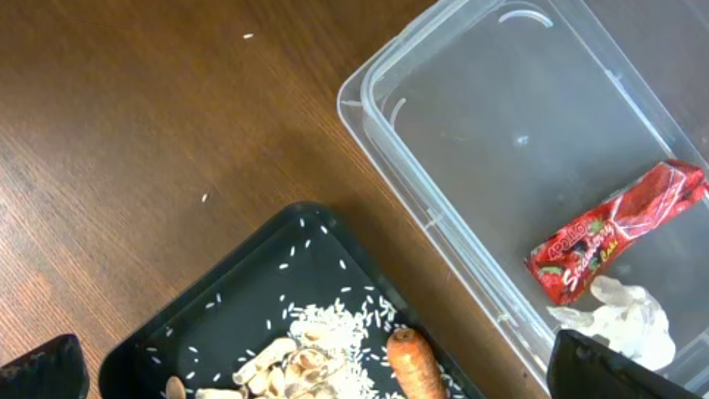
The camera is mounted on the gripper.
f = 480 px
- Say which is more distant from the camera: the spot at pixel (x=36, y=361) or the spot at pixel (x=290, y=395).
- The spot at pixel (x=290, y=395).
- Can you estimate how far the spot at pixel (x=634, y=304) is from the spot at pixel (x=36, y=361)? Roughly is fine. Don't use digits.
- Thirty-five centimetres.
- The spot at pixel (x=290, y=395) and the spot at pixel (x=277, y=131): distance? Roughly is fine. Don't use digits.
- Eighteen centimetres.
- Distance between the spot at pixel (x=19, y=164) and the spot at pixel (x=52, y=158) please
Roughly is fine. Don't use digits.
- Two centimetres.
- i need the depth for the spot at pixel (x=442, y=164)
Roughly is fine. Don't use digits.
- Thirty-five centimetres.
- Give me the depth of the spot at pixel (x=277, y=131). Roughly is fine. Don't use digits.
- Thirty-four centimetres.
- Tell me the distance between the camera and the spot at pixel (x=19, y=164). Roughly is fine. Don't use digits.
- Thirty-two centimetres.
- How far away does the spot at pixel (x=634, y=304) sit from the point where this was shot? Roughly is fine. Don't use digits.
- Thirty-three centimetres.
